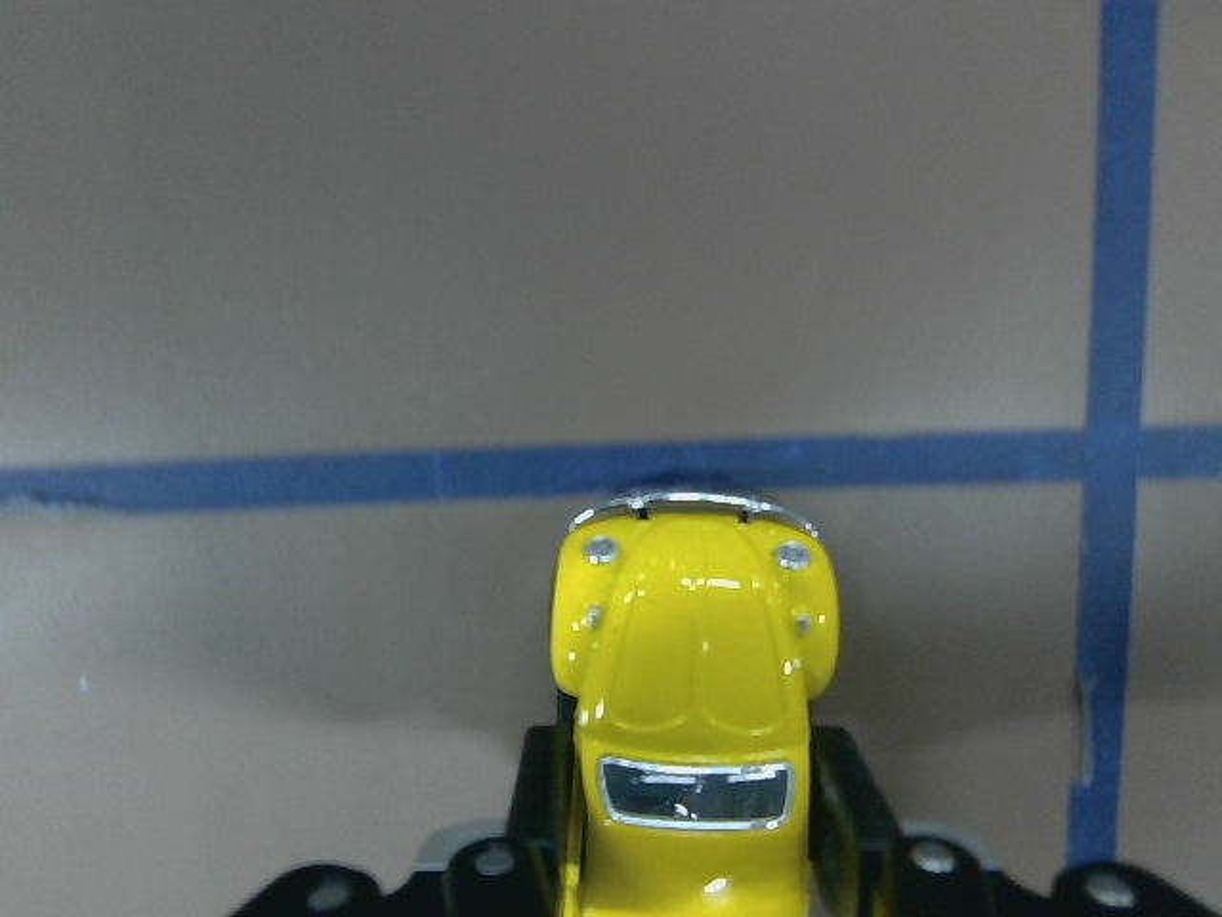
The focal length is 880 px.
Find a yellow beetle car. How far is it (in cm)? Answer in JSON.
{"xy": [694, 610], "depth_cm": 14.3}
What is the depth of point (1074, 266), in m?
0.16
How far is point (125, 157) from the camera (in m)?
0.15
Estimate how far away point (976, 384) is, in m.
0.16
